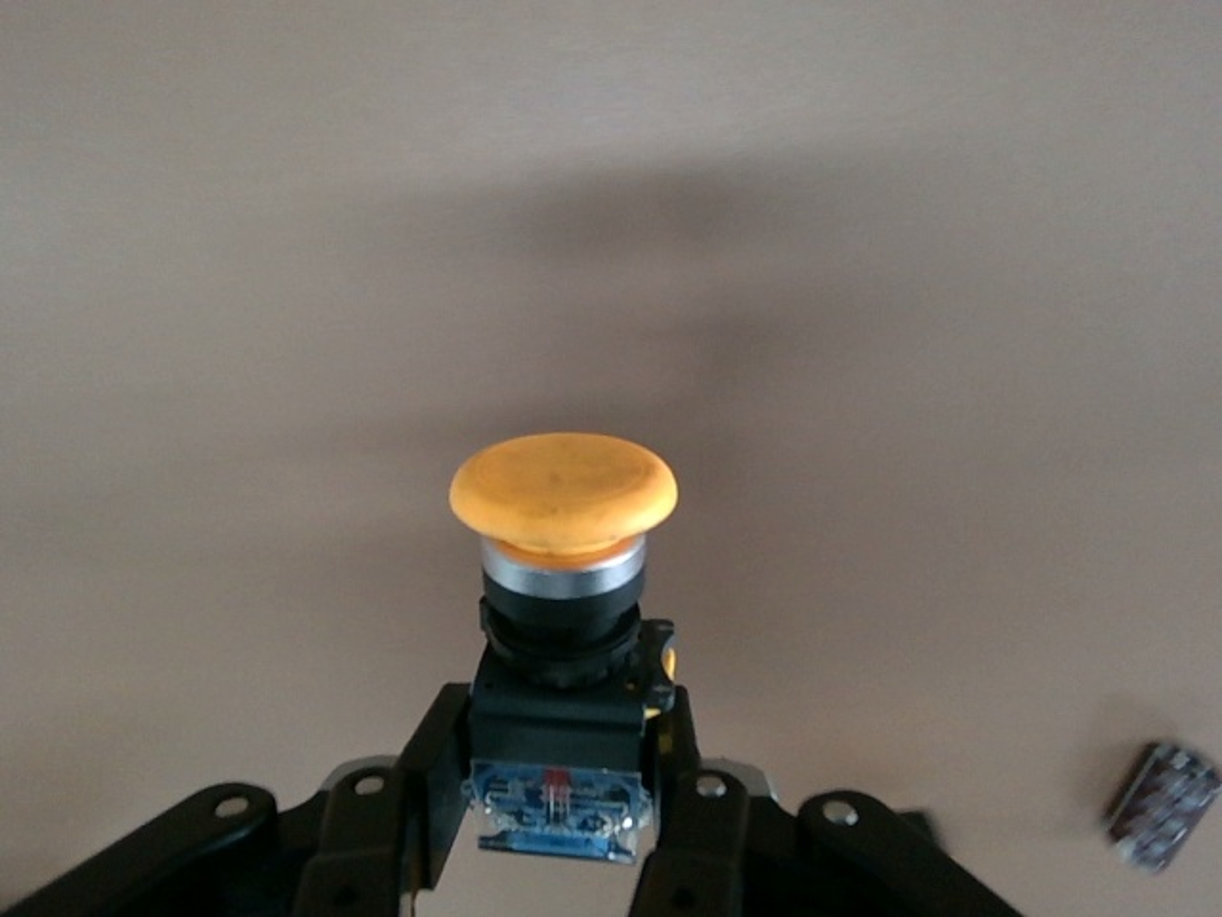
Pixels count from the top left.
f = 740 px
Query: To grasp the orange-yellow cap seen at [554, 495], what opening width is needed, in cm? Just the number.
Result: 3.8
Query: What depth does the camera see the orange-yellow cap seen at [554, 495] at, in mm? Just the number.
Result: 126
